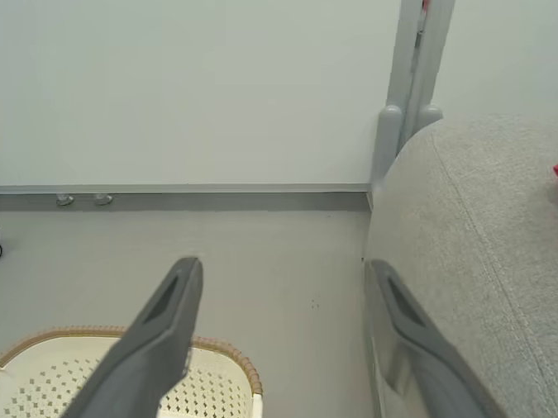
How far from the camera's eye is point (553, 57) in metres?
0.636

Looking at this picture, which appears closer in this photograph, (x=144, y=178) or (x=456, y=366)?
(x=456, y=366)

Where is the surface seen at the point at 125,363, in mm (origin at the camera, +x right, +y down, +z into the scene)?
(-30, 30, 75)

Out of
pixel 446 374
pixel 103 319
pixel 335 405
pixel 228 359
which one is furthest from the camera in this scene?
pixel 103 319

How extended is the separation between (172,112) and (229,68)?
5.02 inches

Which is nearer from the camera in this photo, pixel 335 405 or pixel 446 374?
pixel 446 374

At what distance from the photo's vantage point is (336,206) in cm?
83.4

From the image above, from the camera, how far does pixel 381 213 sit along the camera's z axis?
468 millimetres

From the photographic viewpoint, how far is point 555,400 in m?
0.192

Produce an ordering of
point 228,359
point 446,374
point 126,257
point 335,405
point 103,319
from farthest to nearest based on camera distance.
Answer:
point 126,257 → point 103,319 → point 335,405 → point 228,359 → point 446,374

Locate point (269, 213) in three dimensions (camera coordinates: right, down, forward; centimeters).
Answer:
(-1.9, 1.0, 82.4)

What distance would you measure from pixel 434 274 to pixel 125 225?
650 mm

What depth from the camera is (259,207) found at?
2.751ft

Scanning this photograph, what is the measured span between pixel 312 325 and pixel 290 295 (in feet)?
0.220

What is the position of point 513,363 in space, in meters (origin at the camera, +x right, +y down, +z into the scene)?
(0.129, 0.085, 0.217)

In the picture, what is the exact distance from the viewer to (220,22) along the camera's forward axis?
0.615 m

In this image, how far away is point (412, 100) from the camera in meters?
0.682

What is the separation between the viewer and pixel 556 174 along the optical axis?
28.0 centimetres

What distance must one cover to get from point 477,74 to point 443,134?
32.2 centimetres

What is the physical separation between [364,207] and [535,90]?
346mm

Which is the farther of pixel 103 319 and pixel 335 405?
pixel 103 319

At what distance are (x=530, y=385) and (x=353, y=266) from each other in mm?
495

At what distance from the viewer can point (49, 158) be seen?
0.751 m
